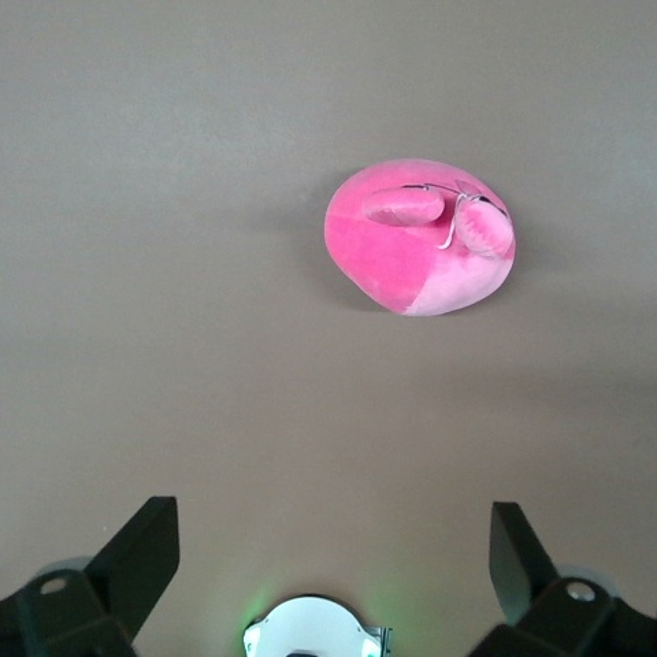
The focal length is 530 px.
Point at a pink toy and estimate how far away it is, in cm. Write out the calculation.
Position in the image: (404, 253)
Edge pixels: (359, 173), (484, 298)
Size in the image = √((484 - 359)² + (298 - 173)²) = 177 px
Physical size ≈ 16.1 cm
Depth = focal length · physical size / size in the image = 530 · 16.1 / 177 = 48.2 cm
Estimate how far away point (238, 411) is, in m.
0.641
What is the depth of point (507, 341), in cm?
60.5
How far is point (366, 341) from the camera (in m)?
0.613
